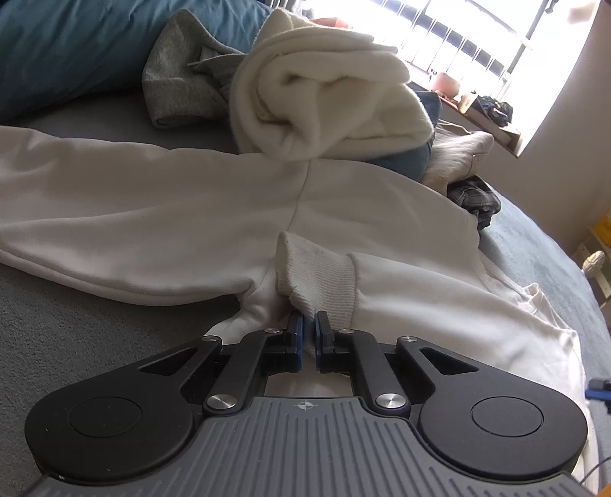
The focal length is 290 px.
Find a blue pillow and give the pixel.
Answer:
(76, 46)

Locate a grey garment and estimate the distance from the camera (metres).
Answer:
[175, 92], 0.247 metres

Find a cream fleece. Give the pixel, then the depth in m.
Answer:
(324, 92), 0.247 m

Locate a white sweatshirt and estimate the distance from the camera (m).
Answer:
(191,205), 0.192 m

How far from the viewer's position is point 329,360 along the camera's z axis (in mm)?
96

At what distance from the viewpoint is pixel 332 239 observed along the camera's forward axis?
224mm

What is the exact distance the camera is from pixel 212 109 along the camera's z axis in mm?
275

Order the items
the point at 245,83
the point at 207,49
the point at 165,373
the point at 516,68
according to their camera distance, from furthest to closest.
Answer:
the point at 516,68 → the point at 207,49 → the point at 245,83 → the point at 165,373

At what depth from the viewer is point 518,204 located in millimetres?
1282

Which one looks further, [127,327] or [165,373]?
[127,327]

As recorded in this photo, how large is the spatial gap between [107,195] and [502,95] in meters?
2.351

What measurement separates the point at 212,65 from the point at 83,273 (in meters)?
0.275

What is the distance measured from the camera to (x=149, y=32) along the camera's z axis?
0.239 metres

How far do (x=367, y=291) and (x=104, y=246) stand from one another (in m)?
0.161

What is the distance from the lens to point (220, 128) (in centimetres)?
29.4

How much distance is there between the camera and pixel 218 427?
53 millimetres

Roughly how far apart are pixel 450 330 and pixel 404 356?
115 mm

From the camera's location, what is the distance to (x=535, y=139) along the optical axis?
1.077 metres

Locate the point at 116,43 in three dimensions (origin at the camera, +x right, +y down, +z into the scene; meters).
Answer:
(-0.226, -0.245, 0.214)

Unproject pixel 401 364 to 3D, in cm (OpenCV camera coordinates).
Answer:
(3.1, 3.7, 8.4)

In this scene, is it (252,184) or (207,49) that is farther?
(207,49)
